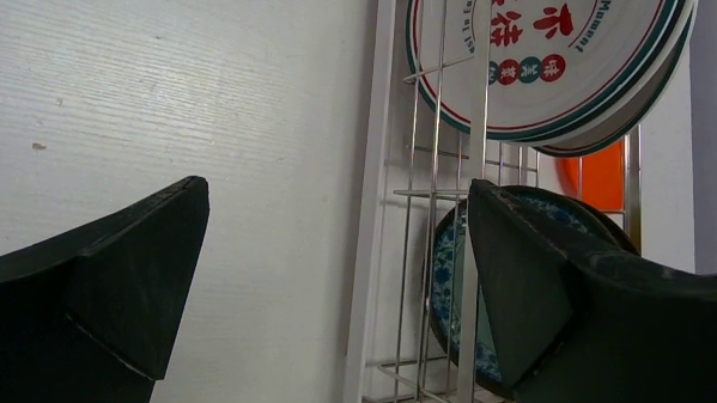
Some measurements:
**Question:** Say how far the tool tip is from the blue-patterned plate at column 559, row 208. In centimetres, please. Roughly is fine.
**Answer:** 26 cm.

